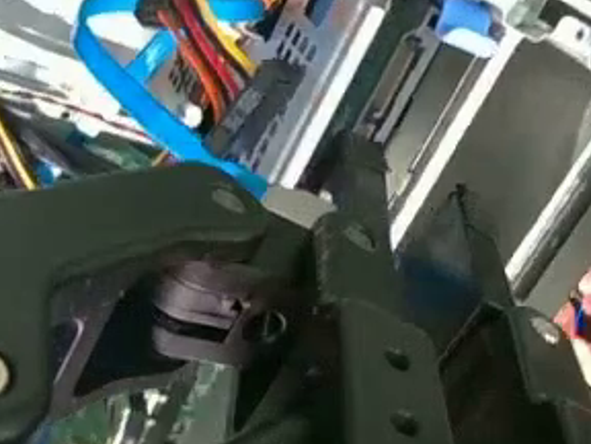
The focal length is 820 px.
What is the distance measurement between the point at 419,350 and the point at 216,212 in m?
0.034

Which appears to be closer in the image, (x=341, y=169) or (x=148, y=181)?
(x=148, y=181)

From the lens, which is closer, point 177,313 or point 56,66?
point 177,313

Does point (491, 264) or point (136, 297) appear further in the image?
point (491, 264)

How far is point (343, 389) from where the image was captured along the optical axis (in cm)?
8.3

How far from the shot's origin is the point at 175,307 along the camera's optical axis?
111mm

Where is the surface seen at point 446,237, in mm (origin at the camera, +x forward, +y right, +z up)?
(150, 28, -3)

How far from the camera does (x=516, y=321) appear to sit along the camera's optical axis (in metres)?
0.125

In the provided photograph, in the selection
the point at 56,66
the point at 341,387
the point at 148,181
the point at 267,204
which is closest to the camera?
the point at 341,387

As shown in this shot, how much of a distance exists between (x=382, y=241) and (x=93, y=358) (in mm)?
47

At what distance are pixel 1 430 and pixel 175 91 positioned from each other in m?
0.232

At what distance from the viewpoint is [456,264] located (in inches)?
5.53

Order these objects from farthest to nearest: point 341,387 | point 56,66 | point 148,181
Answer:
point 56,66
point 148,181
point 341,387

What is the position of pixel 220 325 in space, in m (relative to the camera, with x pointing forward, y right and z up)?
(0.114, -0.010, -0.014)

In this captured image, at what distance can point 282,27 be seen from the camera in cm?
24.5

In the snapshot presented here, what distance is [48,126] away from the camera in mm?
308

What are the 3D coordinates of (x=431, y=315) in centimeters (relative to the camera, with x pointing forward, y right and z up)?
(13.9, 2.4, -1.6)

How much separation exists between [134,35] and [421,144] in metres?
0.168

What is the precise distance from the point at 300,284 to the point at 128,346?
26mm

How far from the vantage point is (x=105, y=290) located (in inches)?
3.70

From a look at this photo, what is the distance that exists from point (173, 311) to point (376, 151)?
6.1 cm

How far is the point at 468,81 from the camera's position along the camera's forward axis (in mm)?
224

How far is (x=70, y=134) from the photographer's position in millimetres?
317
